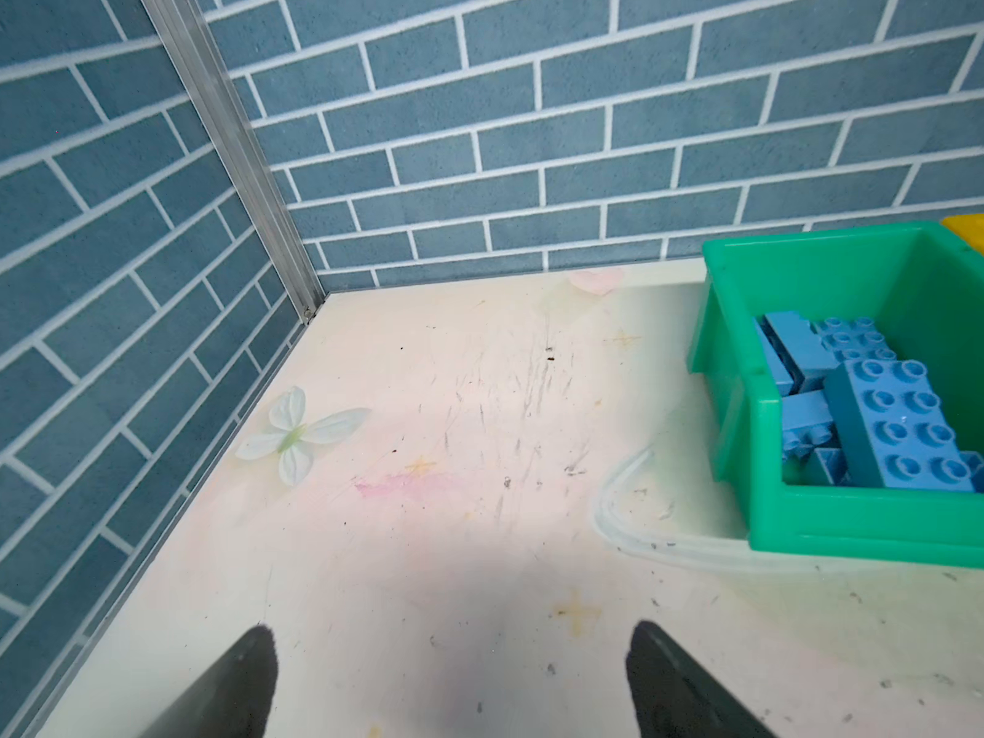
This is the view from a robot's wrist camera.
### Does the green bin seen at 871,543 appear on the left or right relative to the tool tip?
right

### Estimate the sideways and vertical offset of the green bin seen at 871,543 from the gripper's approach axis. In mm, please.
right 184 millimetres, then down 42 millimetres

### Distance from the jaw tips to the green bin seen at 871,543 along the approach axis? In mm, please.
roughly 70 millimetres

